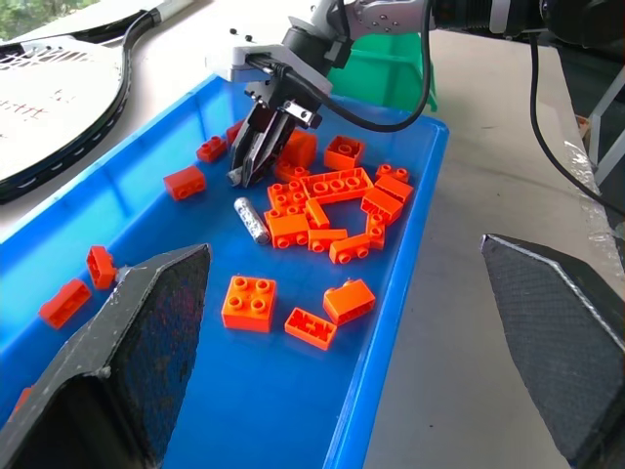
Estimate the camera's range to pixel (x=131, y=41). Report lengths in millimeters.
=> 527 mm
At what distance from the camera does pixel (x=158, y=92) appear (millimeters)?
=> 456 mm
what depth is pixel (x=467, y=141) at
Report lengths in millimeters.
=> 413 mm
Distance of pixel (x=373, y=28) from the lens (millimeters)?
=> 303 mm
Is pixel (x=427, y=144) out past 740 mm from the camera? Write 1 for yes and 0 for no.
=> 0
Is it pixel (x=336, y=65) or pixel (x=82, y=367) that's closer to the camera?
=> Pixel (x=82, y=367)
